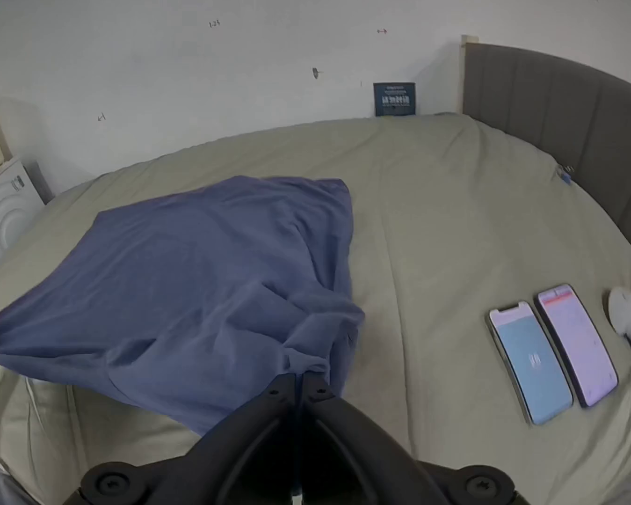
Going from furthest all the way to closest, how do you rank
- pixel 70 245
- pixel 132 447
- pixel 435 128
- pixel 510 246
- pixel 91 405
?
pixel 435 128 > pixel 70 245 > pixel 510 246 > pixel 91 405 > pixel 132 447

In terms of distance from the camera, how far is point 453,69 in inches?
32.97

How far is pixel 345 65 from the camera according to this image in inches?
33.93

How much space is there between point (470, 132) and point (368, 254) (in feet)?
1.965

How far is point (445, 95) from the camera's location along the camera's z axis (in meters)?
0.918

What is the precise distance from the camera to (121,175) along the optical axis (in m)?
0.847

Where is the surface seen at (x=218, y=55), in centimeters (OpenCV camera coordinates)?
(-36.0, -76.2, 79.5)

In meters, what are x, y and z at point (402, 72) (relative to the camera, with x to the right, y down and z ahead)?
(0.353, -0.720, 0.872)

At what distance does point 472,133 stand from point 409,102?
42.7 cm

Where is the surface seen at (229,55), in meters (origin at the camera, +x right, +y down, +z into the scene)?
(-0.314, -0.758, 0.801)

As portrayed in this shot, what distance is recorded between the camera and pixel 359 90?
92.7 cm

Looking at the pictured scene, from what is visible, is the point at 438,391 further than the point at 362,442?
Yes

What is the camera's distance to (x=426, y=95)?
0.928 metres

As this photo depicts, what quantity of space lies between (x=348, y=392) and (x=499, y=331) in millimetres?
184

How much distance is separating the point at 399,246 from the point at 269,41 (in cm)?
93.1

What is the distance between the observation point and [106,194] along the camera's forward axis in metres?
0.718

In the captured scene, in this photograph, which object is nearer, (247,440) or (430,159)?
(247,440)

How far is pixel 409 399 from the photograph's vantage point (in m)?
0.214

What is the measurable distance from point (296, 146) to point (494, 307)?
2.008 ft

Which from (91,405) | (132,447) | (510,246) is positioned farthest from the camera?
(510,246)

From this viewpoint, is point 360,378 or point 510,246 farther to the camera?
point 510,246

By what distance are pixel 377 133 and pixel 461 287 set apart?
558mm

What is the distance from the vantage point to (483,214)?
38.5 centimetres
